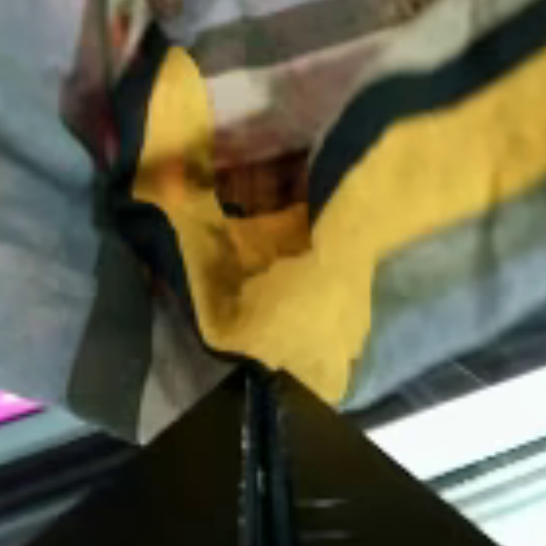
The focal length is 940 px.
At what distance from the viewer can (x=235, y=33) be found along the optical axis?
240 millimetres

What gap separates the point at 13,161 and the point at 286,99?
7.3 cm

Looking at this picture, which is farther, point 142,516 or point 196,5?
point 196,5

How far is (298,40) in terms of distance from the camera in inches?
9.63

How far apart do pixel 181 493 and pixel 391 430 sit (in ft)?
0.64

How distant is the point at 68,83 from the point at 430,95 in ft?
0.32

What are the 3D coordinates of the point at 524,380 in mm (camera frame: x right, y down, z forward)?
(82, 35, 310)

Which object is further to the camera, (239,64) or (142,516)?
(239,64)

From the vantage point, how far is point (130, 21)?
0.757 ft

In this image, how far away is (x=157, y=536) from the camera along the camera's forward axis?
0.10m

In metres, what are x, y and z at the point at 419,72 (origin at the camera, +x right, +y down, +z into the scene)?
(0.039, -0.054, 0.252)

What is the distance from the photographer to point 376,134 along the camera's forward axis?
0.25m

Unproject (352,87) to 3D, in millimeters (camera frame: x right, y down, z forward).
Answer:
(21, -50, 250)

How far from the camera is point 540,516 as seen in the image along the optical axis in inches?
12.56

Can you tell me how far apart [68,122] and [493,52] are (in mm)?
115

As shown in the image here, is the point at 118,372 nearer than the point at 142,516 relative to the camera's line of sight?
No

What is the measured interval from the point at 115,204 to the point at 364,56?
7.7 cm

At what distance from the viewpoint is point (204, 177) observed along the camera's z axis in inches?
9.68

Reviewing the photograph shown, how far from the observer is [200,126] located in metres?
0.24

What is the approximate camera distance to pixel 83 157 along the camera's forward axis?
0.23 meters
